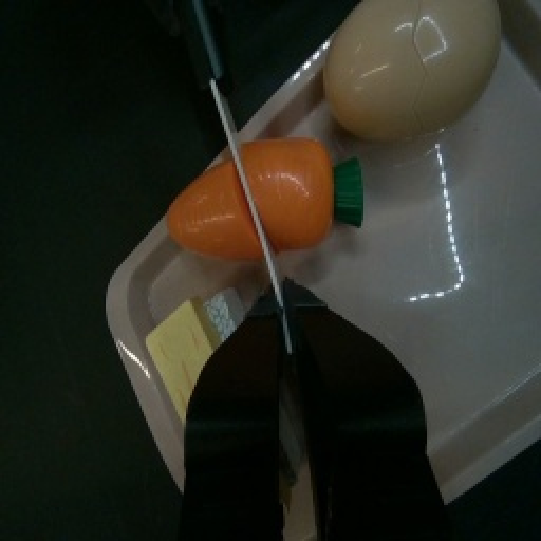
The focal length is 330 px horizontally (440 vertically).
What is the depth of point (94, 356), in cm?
19.0
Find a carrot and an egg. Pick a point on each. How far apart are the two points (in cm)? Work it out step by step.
Carrot: at (292, 184), depth ≈ 13.0 cm
Egg: at (396, 70), depth ≈ 12.4 cm
Gap across the image ≈ 4.9 cm
Depth gap = 13.0 - 12.4 = 0.6 cm
Total distance = √(gap across the image² + depth gap²) = √(4.9² + 0.6²) = 4.9 cm
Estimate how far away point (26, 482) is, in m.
0.201
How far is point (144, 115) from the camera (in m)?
0.182
